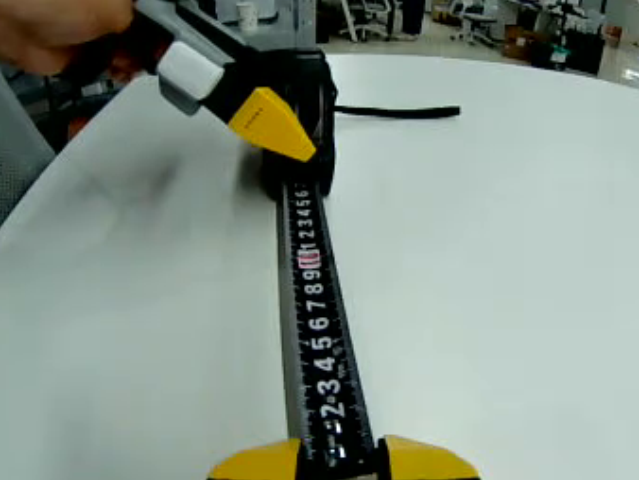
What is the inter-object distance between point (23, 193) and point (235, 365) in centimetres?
30.3

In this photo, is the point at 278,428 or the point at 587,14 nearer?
the point at 278,428

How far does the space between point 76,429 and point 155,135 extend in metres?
0.284

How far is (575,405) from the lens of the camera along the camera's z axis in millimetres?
134

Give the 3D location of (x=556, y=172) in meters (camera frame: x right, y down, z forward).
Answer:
(0.196, -0.058, 0.288)

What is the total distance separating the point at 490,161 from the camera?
0.299 m

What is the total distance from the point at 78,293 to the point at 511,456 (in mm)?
223

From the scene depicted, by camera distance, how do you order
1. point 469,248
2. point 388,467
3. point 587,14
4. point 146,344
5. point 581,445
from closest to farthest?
point 388,467
point 581,445
point 146,344
point 469,248
point 587,14

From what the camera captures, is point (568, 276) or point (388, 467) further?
point (568, 276)

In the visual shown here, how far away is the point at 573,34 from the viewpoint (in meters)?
3.600

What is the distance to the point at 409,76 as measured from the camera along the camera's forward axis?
0.479 metres

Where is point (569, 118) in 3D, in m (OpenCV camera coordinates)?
(0.300, -0.151, 0.400)

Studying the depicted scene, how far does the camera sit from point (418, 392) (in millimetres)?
148

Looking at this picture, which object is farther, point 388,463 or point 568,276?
point 568,276

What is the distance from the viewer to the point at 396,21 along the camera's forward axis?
14.203ft

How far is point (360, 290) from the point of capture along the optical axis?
193 mm

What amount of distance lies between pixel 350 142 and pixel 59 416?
27.8 centimetres

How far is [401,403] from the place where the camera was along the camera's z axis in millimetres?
144

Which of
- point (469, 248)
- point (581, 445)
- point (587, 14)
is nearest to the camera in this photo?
point (581, 445)

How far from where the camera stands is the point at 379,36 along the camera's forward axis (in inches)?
165.81

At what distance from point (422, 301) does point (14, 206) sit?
35.7 cm

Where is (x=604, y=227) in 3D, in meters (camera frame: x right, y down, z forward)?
(0.200, -0.010, 0.231)

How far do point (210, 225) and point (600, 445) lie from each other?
233 millimetres
